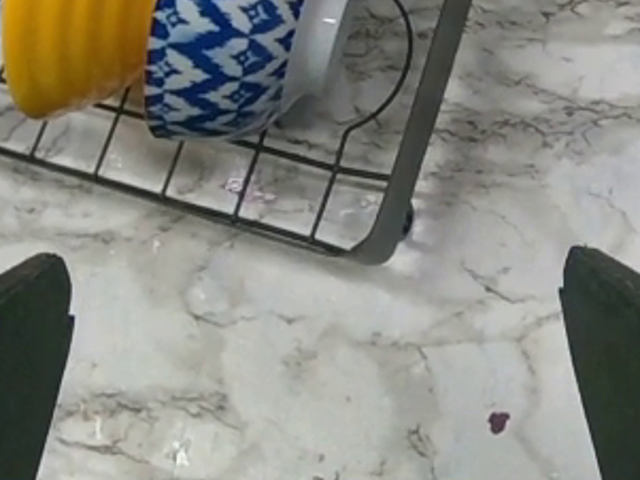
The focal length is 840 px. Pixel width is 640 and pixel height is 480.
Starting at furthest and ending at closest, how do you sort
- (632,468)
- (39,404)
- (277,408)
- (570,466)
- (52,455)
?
(52,455), (277,408), (570,466), (39,404), (632,468)

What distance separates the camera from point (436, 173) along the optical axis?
35.7 cm

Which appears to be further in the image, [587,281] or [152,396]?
[152,396]

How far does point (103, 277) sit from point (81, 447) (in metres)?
0.077

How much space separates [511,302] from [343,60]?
12.9cm

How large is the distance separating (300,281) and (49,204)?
0.444ft

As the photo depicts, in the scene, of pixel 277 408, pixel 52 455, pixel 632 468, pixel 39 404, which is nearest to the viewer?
pixel 632 468

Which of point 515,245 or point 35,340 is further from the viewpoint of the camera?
point 515,245

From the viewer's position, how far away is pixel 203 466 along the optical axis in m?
0.376

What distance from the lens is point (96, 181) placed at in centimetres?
37.7

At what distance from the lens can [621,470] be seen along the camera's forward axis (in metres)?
0.119

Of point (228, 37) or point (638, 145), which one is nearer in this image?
point (228, 37)

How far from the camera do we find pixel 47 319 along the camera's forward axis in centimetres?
13.9

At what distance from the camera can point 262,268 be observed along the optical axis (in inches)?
14.82

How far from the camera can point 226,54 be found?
276mm

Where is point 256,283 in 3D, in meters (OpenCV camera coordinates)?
(-0.028, 0.019, 0.377)

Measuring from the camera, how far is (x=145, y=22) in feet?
1.027

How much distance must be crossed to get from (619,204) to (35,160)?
26.0 centimetres

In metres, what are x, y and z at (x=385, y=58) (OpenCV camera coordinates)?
(0.029, -0.081, 0.366)

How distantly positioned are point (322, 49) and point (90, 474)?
0.224 metres

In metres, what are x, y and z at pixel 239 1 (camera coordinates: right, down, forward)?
(-0.027, -0.079, 0.269)

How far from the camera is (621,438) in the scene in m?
0.118

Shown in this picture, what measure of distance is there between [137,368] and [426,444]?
0.445 ft
